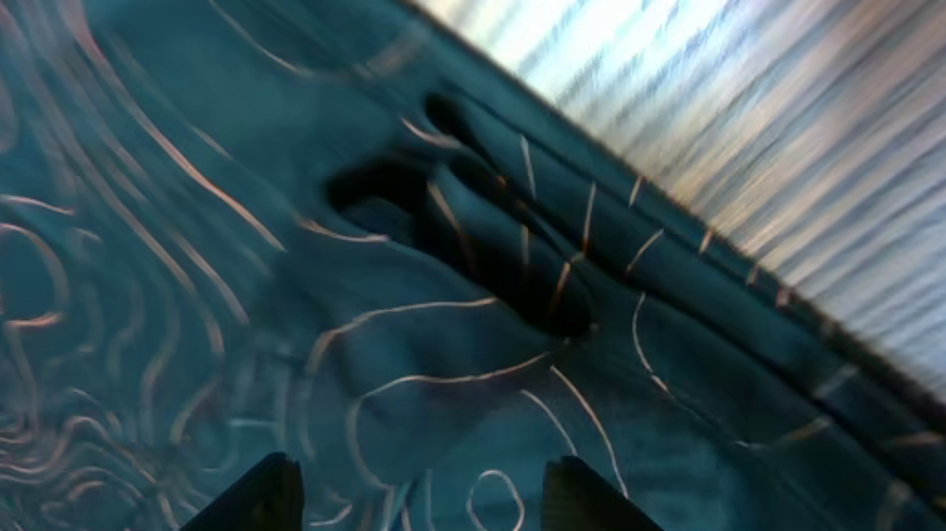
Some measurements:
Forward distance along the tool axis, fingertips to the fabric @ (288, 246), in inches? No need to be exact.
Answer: 3 in
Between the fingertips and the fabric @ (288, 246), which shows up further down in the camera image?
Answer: the fingertips
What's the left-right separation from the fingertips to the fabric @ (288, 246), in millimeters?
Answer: 35 mm left
